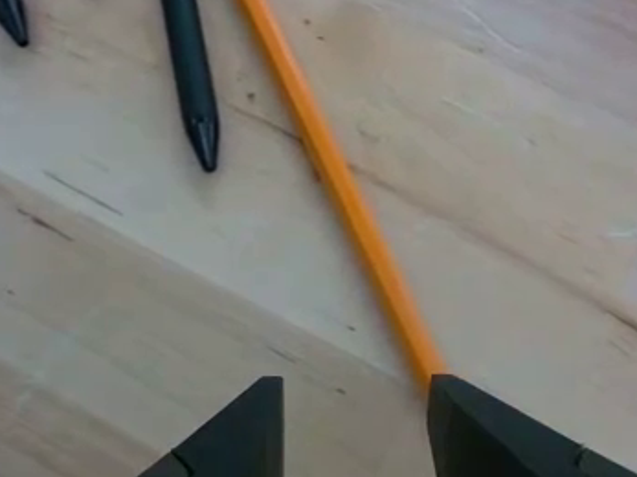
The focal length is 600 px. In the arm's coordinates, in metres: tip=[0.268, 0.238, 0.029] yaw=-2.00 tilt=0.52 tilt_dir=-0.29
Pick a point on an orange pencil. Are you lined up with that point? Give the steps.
Orange pencil: pixel (342, 189)
Going straight down, the gripper lands at: (364, 405)
Offset right in the picture ≈ -0.005 m
Offset up in the picture ≈ 0.056 m
Picture right, in the arm's axes = (cos(yaw), sin(yaw)) = (cos(-2.00), sin(-2.00)) = (-0.416, -0.909)
Picture up, in the arm's axes = (-sin(yaw), cos(yaw)) = (0.909, -0.416)
Move = offset right × picture right + offset up × picture up = -0.005 × (-0.416, -0.909) + 0.056 × (0.909, -0.416) = (0.053, -0.019) m
Goal = tip + move = (0.268, 0.238) + (0.053, -0.019) = (0.321, 0.219) m
Distance to move = √(0.053² + (-0.019)²) = 0.056 m
Lined up (within 0.02 m)? 0.056 ≥ 0.02, so no
